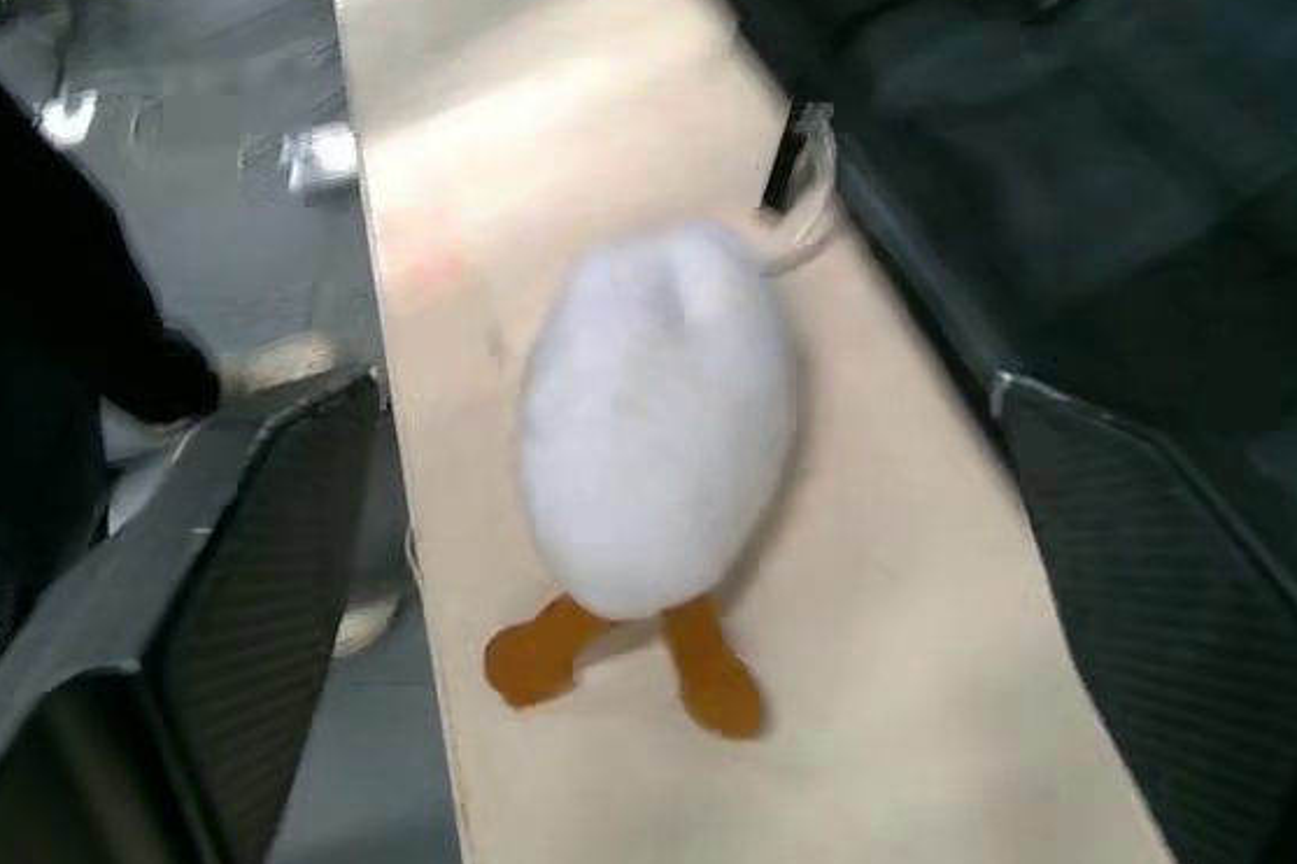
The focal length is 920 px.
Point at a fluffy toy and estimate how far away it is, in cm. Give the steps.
Location: (660, 399)
Endpoints: (523, 452), (776, 488)
Span in pixels = √((776 − 523)² + (488 − 452)²) = 256 px
Actual span ≈ 5.6 cm
Distance = focal length × actual span / span in pixels = 920 × 5.6 / 256 = 20.1 cm
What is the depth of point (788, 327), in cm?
20.9
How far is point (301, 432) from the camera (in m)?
0.080
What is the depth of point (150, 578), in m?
0.061
